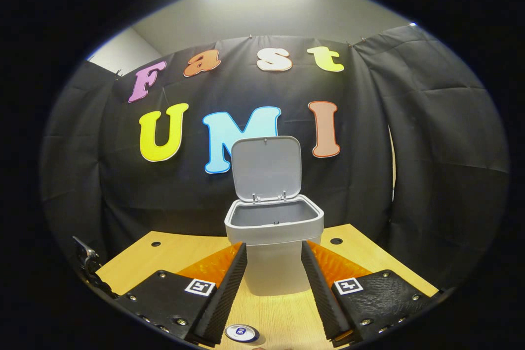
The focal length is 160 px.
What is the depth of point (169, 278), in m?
0.058
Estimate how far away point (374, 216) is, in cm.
72.9
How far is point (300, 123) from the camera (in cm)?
64.4
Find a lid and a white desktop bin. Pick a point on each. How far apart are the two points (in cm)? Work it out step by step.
Lid: pixel (266, 156), depth ≈ 42.1 cm
White desktop bin: pixel (273, 219), depth ≈ 45.9 cm
Offset in the image plane ≈ 21.0 cm
Depth offset = 45.9 − 42.1 = 3.8 cm
Distance = √(offset in the image plane² + depth offset²) = √(21.0² + 3.8²) = 21.3 cm
